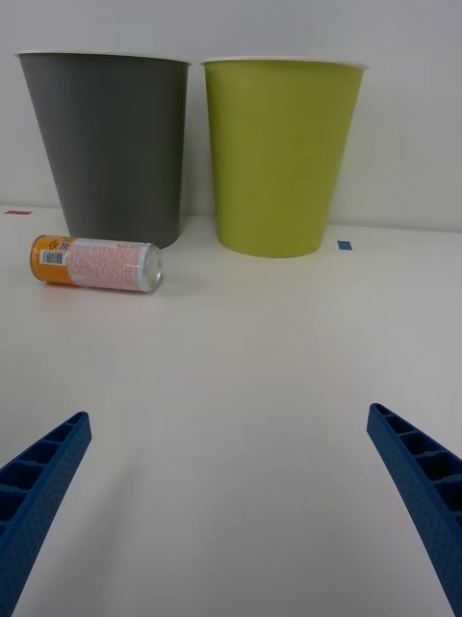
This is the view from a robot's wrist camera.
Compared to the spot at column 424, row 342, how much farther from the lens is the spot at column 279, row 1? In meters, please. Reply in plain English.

Around 0.148 metres deeper.

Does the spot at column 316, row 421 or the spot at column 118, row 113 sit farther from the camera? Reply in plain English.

That's the spot at column 118, row 113.

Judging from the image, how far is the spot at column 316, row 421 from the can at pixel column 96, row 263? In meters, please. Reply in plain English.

Straight line: 0.269 metres.

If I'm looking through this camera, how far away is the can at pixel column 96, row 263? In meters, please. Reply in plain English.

It's about 0.393 metres away.

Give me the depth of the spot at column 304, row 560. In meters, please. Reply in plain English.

Looks like 0.184 metres.

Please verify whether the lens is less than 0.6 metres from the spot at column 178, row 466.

yes

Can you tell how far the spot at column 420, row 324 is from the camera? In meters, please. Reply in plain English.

The camera is 0.379 metres from the spot at column 420, row 324.

